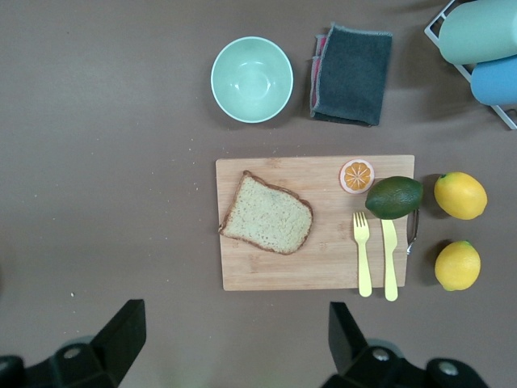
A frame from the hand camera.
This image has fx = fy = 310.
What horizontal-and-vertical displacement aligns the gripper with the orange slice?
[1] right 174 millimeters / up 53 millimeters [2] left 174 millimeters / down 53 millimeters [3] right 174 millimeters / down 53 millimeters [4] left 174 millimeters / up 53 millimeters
1
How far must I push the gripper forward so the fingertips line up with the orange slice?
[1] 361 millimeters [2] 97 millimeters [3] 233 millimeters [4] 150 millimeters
1
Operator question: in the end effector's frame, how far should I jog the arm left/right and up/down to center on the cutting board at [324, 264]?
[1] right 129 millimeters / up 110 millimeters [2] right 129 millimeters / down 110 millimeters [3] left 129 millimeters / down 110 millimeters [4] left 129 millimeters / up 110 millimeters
2
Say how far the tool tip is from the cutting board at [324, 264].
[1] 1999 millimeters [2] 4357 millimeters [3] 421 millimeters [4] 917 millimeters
3
